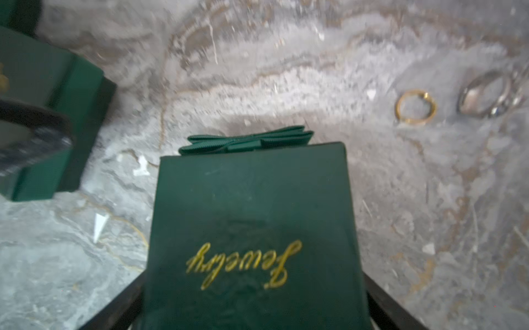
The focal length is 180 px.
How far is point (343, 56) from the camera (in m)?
0.119
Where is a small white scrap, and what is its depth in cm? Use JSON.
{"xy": [140, 172], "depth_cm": 13.1}
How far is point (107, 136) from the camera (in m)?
0.138
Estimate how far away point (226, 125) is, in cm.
12.6
